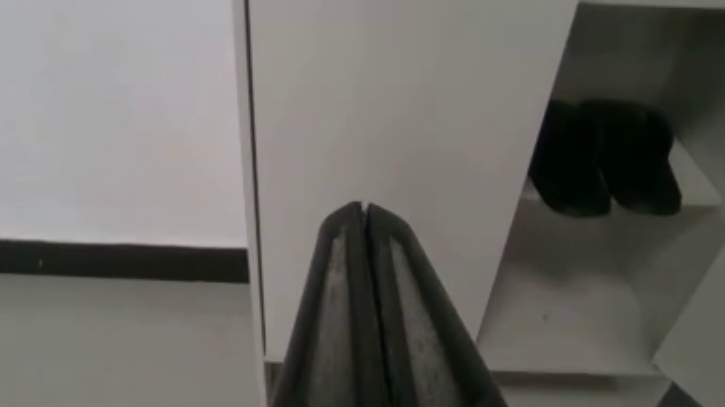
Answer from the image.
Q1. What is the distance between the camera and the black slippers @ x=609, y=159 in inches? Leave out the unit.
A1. 32

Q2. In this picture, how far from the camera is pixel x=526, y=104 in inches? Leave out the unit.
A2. 24

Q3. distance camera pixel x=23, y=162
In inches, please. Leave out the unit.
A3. 38

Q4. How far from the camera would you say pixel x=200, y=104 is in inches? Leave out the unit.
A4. 36

